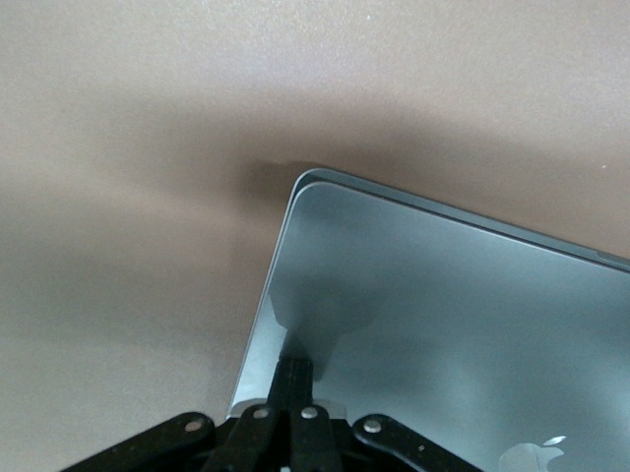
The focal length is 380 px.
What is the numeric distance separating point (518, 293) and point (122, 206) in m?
0.16

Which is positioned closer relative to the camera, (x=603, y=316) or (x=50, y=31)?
(x=50, y=31)

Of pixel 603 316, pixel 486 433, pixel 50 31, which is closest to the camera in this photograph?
pixel 50 31

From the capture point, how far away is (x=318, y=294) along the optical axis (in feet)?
0.51

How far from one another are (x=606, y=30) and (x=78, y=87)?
17.6 centimetres

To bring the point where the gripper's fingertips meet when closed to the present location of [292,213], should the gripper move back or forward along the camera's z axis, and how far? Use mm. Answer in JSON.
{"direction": "back", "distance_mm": 24}

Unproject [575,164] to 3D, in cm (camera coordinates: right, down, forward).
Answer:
(9.8, -2.9, 14.4)

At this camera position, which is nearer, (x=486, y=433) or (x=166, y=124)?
(x=166, y=124)

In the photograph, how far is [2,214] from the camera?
0.467ft

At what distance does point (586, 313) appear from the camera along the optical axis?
161 mm

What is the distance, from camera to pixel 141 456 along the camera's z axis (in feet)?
0.31

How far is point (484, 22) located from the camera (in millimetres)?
123

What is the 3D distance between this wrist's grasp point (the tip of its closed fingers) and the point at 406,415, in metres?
0.06

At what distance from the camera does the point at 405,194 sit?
14.3 centimetres

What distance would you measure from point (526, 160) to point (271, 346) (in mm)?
126

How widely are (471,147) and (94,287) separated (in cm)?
15.9

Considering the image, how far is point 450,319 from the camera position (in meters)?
0.16

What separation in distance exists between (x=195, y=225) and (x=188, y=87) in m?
0.05

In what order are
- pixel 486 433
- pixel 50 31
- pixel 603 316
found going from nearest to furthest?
pixel 50 31, pixel 603 316, pixel 486 433

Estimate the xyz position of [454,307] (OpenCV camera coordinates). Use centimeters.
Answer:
(5.7, 2.8, 15.8)

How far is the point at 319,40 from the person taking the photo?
12.3 centimetres

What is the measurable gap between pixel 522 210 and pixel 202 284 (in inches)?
5.24

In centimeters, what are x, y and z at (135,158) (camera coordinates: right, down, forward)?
(-6.6, -2.9, 13.6)

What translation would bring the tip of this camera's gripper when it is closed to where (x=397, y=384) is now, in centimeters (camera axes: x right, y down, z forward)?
(4.6, 0.4, 0.9)

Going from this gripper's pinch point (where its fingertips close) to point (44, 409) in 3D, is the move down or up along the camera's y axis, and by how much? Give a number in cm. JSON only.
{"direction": "down", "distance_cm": 2.0}

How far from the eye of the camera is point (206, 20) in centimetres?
11.9
